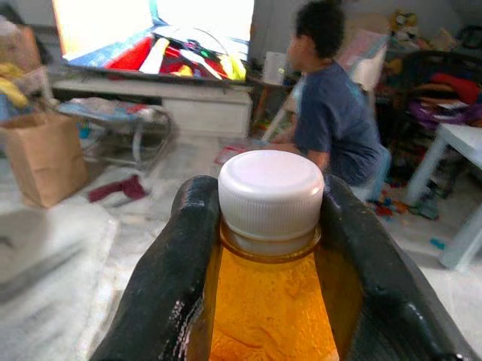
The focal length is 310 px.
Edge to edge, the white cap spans 2.6cm.
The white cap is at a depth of 7.1cm.
